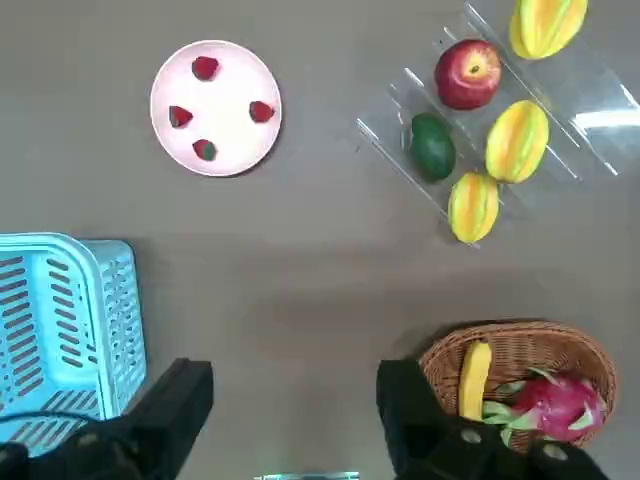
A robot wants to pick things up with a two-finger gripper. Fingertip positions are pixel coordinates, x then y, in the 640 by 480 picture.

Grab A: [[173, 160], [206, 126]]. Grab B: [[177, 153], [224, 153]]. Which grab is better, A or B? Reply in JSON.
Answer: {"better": "A", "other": "too_narrow"}

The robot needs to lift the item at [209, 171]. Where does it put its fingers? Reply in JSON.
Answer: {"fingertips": [[226, 98], [254, 48]]}

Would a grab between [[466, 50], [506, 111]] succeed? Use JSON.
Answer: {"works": false, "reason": "finger_hits_object"}

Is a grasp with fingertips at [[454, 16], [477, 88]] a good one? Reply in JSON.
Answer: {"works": false, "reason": "finger_hits_object"}

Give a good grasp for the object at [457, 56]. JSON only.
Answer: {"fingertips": [[445, 46], [481, 111]]}

